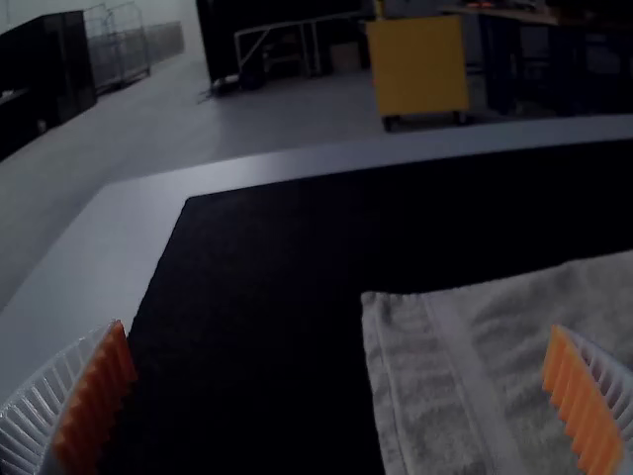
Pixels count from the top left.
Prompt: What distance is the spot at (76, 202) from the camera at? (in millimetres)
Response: 3396 millimetres

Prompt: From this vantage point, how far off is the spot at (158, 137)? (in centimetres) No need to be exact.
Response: 466 centimetres

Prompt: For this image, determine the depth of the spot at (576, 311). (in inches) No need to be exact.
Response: 18 inches

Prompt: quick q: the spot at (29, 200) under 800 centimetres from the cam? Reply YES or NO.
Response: YES

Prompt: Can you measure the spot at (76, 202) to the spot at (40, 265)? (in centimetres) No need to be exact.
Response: 302 centimetres

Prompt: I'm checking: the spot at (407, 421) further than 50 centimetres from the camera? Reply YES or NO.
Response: NO

